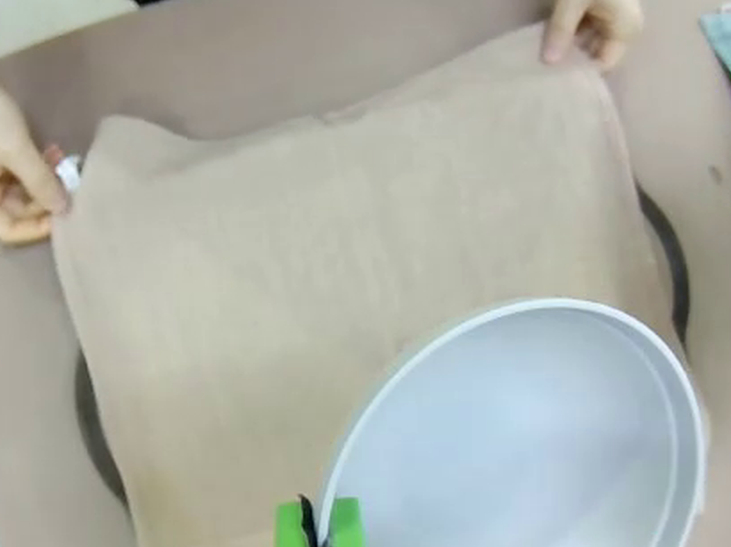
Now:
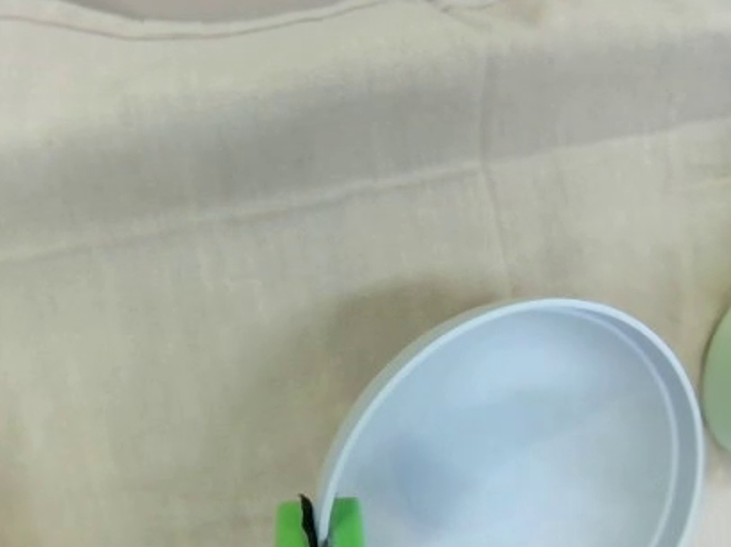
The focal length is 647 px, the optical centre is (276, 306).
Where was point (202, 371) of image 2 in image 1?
[172, 280]
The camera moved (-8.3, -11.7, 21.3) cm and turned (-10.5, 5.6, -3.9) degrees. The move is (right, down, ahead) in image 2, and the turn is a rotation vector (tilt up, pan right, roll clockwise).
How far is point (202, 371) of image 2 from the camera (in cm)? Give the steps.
Match in image 1: (172, 280)
Lens distortion: small
Corrected for the turn = (172, 280) rotated by (10.5, -5.6, 3.9) degrees = (108, 147)
Shift in y = 147 − 371 = -224 px
Pixels from centre = 147 − 306 = -159 px
Depth = (focal length × move down − pixels from centre × move ahead) ÷ shift = (647 × (-11.7) − (-159) × 21.3) ÷ (-224) = (-7569.9 − (-3386.7)) ÷ (-224) = -4183.2 ÷ (-224) = 18.7 cm
